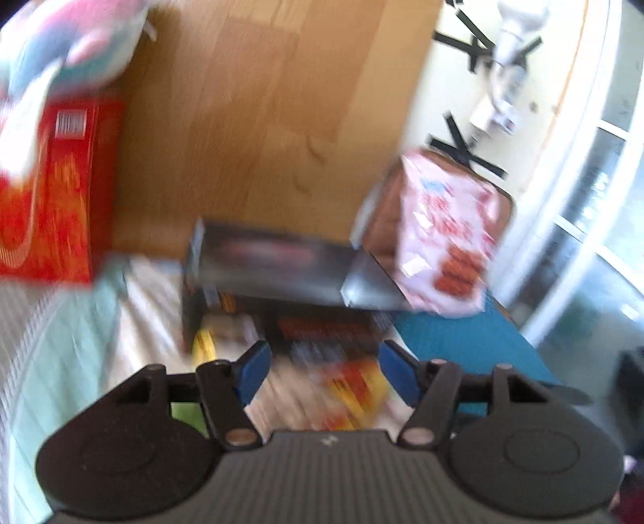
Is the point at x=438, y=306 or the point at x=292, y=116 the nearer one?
point at x=292, y=116
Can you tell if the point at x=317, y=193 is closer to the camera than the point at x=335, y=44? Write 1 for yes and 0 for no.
0
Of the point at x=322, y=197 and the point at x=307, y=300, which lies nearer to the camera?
point at x=307, y=300
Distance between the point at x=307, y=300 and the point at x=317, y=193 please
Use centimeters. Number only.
22.2
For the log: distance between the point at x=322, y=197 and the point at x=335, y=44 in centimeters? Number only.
21.9
